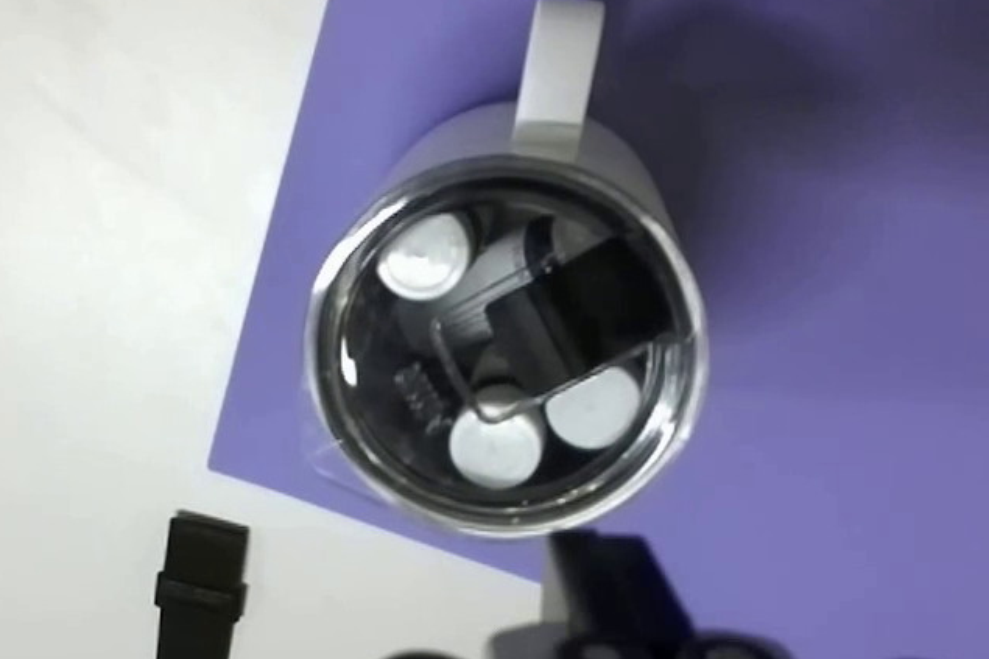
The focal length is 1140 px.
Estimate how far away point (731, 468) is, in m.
0.352
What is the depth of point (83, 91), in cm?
32.8
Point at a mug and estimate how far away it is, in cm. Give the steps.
Position in the image: (505, 352)
Opposite edges: (304, 348), (670, 224)
Apparent size = √((670 − 304)² + (348 − 224)²) = 386 px
Actual size ≈ 8.0 cm
Depth = focal length × actual size ÷ apparent size = 1140 × 8.0 ÷ 386 = 23.6 cm
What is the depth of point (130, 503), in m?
0.386
